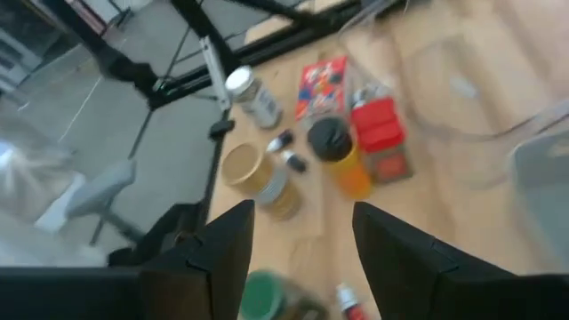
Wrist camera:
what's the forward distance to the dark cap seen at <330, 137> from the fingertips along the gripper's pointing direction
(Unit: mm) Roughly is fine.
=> 182 mm
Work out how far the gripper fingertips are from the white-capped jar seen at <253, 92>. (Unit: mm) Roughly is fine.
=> 372 mm
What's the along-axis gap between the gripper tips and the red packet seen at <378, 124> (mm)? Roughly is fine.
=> 205 mm
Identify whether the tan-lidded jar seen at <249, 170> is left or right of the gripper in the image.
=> Left
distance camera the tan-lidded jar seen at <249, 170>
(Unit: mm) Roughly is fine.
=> 341 mm
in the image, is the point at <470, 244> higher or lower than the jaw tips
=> Lower
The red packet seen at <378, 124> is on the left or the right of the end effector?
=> Right
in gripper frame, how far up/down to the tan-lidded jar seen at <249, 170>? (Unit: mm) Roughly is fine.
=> Down: 73 mm
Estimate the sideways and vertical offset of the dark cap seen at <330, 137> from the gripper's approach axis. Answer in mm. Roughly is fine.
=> Right: 37 mm, then down: 22 mm
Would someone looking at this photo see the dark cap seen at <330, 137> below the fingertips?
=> No
